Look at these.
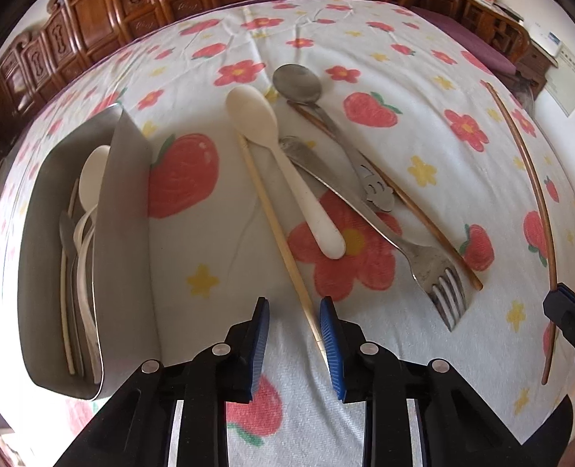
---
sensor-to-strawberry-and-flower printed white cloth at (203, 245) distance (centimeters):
14.3
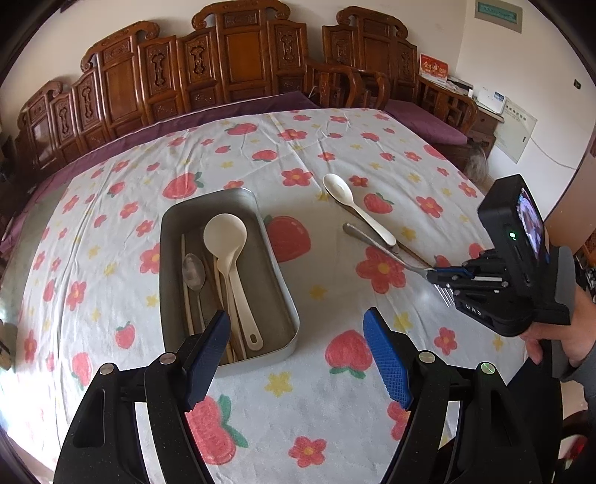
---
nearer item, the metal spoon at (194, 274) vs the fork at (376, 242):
metal spoon
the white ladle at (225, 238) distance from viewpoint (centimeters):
27.0
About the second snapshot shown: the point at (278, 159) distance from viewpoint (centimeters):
41.4
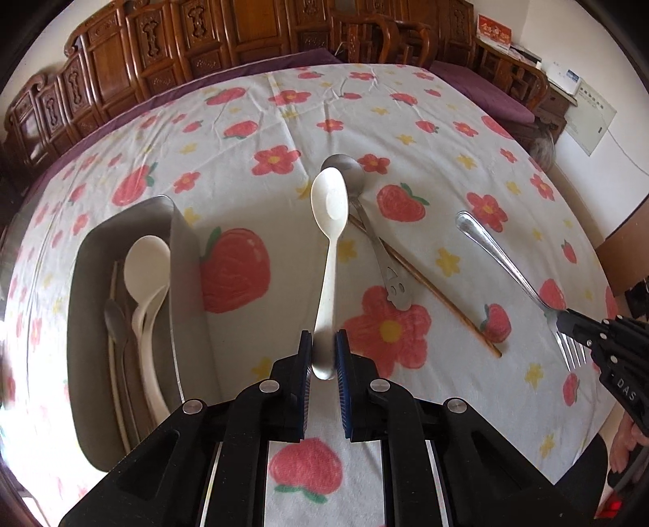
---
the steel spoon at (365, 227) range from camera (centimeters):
20.9
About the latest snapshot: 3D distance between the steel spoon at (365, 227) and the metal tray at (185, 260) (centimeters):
14.8
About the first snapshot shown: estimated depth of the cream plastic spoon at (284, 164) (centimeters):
15.7
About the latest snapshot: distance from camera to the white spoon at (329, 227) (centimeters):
17.2
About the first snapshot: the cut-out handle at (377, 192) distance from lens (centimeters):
14.3
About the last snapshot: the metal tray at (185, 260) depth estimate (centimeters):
16.2
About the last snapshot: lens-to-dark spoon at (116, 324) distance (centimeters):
15.6
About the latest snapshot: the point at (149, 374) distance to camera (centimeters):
13.4
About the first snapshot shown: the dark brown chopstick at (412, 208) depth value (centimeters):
14.2
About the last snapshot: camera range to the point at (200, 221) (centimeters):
21.8
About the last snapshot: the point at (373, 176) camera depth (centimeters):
24.0
